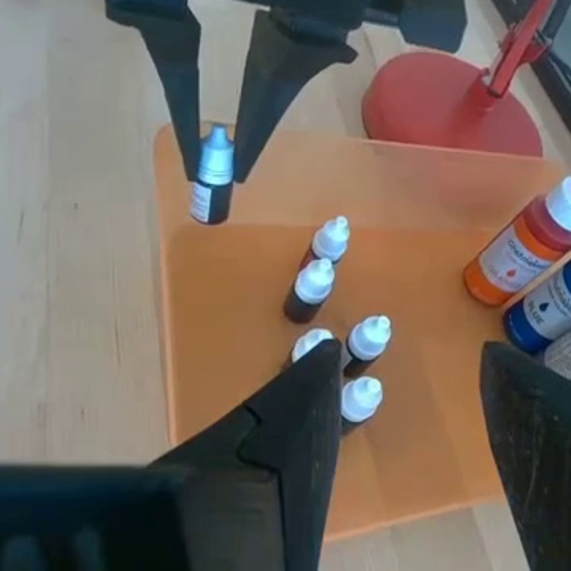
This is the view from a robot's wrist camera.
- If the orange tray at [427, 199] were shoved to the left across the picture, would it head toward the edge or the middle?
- The middle
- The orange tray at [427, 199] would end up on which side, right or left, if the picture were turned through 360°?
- Right
